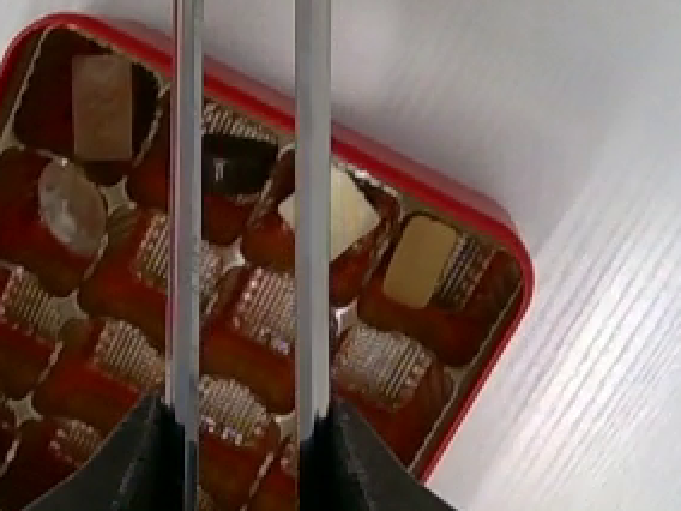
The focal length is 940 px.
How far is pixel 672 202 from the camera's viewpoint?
337 millimetres

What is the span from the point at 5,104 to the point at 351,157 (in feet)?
0.371

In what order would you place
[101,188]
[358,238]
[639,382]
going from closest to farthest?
[101,188], [358,238], [639,382]

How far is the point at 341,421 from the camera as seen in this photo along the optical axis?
0.414 feet

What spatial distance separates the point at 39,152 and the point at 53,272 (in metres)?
0.047

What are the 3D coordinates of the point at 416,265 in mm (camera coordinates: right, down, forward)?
(25, 4, 329)

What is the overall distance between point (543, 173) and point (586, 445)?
104 millimetres

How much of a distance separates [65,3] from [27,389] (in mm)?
143

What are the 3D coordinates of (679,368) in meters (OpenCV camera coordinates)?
(0.122, 0.041, 0.349)

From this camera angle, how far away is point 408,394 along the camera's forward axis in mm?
345

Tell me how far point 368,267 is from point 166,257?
0.074m

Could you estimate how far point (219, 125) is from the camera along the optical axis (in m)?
0.317

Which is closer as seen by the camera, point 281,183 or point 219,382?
point 281,183

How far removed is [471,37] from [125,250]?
143 millimetres

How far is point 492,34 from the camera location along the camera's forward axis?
33.1 cm

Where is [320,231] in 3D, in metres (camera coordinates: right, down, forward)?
(-0.003, -0.004, 0.148)

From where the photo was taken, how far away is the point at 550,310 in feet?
1.146

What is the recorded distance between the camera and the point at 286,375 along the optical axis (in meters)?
0.353

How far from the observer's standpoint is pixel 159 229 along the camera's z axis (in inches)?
13.29

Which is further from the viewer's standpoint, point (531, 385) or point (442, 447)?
point (531, 385)

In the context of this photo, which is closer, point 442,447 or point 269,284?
point 442,447

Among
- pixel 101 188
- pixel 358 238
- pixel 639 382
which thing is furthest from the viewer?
pixel 639 382

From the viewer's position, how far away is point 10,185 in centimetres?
31.7
